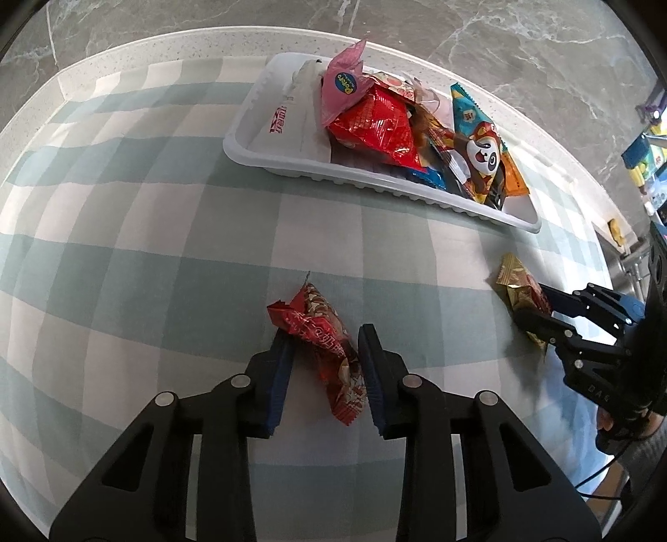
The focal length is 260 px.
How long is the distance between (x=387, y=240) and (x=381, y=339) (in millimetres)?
64

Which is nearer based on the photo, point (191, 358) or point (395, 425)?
point (395, 425)

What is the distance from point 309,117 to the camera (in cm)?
15.6

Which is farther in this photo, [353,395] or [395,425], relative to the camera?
[353,395]

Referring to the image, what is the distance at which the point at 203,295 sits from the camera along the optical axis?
0.126 metres

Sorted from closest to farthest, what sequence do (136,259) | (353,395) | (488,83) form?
1. (353,395)
2. (136,259)
3. (488,83)

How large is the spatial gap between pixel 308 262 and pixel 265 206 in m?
0.047

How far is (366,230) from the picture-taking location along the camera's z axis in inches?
6.43

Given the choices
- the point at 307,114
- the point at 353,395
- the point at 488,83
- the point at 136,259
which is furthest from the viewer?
the point at 488,83

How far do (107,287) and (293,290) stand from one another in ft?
0.381

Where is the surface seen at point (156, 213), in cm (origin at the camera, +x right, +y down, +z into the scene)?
(-11.0, -3.5, 13.8)

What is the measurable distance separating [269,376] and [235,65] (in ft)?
1.029

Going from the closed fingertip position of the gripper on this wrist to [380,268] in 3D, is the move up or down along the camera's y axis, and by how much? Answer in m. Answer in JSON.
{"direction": "up", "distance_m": 0.034}

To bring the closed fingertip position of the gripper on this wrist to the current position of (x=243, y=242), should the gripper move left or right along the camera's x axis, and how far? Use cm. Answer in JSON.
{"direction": "left", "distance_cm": 4.7}

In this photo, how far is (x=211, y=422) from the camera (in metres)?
0.057

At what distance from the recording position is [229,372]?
11.3 cm

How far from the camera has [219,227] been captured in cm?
14.4

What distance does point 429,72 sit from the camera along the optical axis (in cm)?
22.7

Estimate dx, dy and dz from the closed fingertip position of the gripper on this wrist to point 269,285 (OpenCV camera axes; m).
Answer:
(-0.030, -0.025, 0.005)

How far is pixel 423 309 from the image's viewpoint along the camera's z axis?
5.86 inches

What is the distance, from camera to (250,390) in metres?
0.074

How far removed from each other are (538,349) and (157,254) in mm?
294

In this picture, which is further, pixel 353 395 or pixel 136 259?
pixel 136 259

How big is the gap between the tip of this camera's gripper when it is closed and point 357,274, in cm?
4.0

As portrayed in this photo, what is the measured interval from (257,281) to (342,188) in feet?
0.290

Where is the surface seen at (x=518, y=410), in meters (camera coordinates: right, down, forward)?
(0.146, 0.109, 0.131)

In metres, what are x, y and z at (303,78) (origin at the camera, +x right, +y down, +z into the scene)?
(-0.018, -0.149, 0.163)
